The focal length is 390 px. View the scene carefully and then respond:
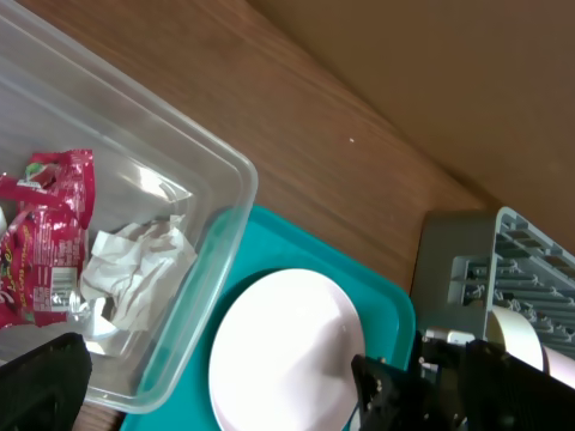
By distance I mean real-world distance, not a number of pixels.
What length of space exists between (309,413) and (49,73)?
1.293 feet

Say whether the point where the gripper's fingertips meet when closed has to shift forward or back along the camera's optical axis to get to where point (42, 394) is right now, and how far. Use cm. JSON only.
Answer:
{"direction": "back", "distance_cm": 2.0}

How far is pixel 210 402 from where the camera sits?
14.01 inches

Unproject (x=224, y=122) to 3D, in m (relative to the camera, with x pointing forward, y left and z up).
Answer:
(0.406, 0.066, 0.097)

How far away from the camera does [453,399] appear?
0.353 metres

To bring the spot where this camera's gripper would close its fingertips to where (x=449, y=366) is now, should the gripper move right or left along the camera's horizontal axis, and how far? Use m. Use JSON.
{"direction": "right", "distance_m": 0.139}

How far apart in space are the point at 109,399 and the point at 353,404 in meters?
0.284

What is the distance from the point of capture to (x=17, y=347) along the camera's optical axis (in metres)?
0.278

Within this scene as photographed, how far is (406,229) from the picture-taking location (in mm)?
539

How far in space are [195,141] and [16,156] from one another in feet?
0.485

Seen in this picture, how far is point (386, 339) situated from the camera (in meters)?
0.485

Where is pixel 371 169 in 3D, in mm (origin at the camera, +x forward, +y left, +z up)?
(516, -110, 61)

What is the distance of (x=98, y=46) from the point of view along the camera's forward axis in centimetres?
34.6

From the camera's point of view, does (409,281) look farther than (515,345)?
Yes

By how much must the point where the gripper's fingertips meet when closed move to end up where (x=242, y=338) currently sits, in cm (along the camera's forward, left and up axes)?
(27.6, 3.9, -8.4)

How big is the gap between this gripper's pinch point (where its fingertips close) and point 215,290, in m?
0.180

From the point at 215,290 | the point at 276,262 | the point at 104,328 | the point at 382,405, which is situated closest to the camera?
the point at 215,290

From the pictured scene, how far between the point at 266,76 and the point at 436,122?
233mm

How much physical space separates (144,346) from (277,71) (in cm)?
32.5

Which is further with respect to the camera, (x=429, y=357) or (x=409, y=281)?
(x=409, y=281)

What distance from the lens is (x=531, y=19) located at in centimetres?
35.0

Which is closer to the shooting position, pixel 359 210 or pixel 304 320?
pixel 304 320

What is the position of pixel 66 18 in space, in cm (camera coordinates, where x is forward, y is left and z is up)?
(33.4, 19.5, 17.4)

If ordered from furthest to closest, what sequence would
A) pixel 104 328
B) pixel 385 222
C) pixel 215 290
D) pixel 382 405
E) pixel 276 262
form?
pixel 385 222 > pixel 276 262 > pixel 382 405 > pixel 104 328 > pixel 215 290

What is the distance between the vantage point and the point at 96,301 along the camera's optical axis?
296 mm

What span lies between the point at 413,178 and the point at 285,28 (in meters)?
0.269

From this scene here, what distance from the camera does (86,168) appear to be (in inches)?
11.58
